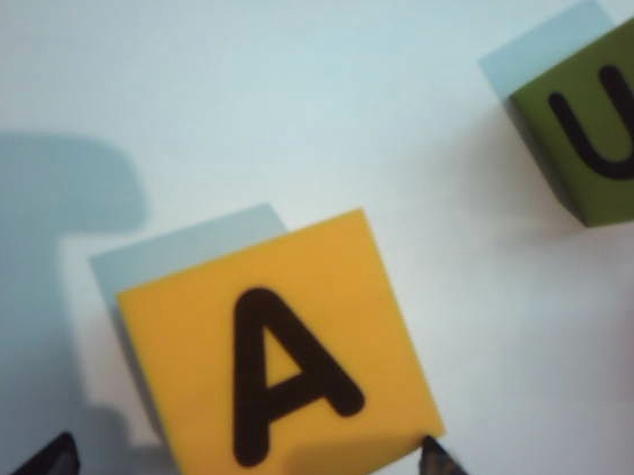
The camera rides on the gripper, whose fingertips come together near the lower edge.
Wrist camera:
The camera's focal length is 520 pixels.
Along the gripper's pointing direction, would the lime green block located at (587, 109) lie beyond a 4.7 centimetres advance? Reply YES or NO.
YES

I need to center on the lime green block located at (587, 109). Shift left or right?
right

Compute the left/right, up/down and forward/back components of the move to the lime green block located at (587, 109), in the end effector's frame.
right 8.7 centimetres, up 4.4 centimetres and forward 7.7 centimetres

